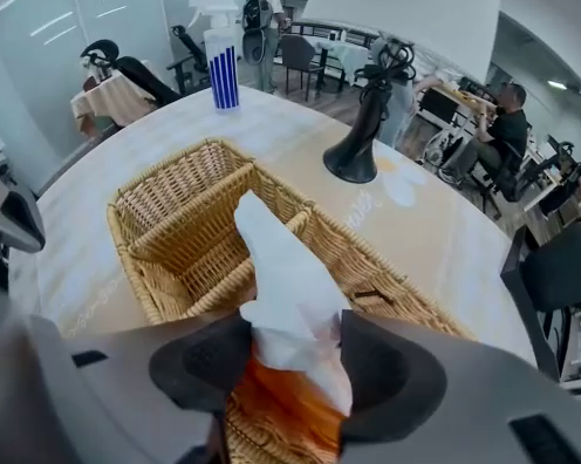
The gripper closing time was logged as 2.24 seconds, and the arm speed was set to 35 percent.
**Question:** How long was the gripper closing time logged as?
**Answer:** The gripper closing time was logged as 2.24 seconds.

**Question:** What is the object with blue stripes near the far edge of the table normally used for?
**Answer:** It is normally used for spraying liquid, such as a cleaner or water.

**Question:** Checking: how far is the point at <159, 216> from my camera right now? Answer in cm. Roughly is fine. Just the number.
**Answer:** 16

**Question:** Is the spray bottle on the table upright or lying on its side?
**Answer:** Upright

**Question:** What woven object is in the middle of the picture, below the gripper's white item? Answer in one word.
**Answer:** Basket

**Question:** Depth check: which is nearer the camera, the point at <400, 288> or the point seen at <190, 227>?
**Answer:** point at <400, 288>

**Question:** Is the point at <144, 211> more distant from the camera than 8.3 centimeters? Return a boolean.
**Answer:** true

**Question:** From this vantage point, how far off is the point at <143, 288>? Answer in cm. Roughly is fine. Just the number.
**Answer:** 9

